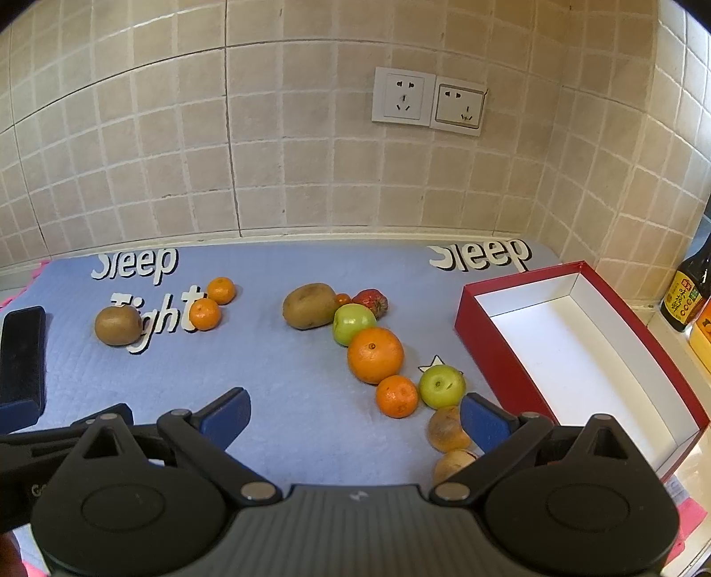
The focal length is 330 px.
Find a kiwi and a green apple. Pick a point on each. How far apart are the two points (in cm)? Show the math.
Kiwi: at (309, 307), depth ≈ 39.3 cm
Green apple: at (351, 317), depth ≈ 37.6 cm
Difference in the image plane ≈ 5.2 cm
Depth difference = 39.3 - 37.6 = 1.7 cm
Straight-line distance = sqrt(difference in the image plane^2 + depth difference^2) = sqrt(5.2^2 + 1.7^2) = 5.5 cm
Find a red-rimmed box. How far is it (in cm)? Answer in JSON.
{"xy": [559, 347], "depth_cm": 38.5}
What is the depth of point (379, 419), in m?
0.323
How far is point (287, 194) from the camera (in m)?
0.499
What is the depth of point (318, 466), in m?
0.282
